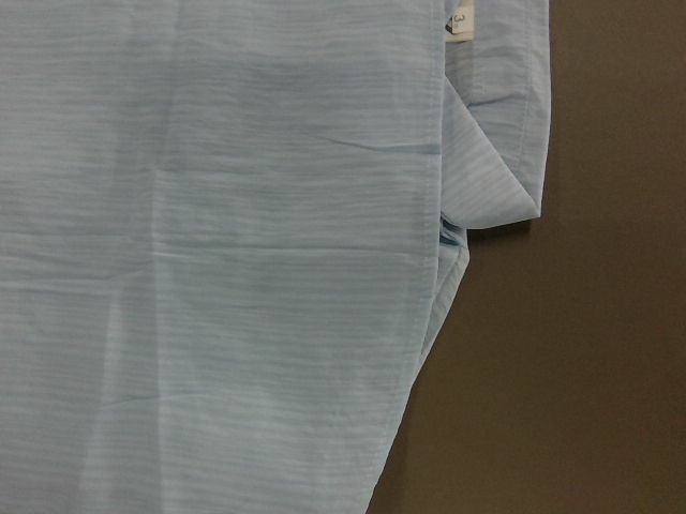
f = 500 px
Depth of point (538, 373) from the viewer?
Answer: 256 mm
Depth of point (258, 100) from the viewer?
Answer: 280 mm
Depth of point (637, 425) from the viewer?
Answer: 250 mm
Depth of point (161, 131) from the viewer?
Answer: 283 mm
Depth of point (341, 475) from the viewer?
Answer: 258 mm
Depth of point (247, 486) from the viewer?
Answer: 255 mm
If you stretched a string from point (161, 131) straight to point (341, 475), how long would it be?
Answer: 214 mm
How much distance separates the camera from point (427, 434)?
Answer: 258 mm
